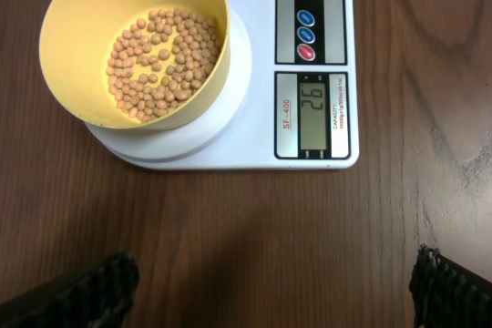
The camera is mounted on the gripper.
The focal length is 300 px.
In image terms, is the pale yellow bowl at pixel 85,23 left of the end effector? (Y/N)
Y
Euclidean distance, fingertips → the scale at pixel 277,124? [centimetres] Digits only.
13.9
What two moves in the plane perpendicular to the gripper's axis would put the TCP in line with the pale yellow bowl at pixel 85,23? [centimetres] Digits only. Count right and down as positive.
(-13.0, -7.1)
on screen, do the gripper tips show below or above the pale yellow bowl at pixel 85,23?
below
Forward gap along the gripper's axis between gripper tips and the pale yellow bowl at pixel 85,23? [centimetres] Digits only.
15.0
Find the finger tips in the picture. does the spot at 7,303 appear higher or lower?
lower
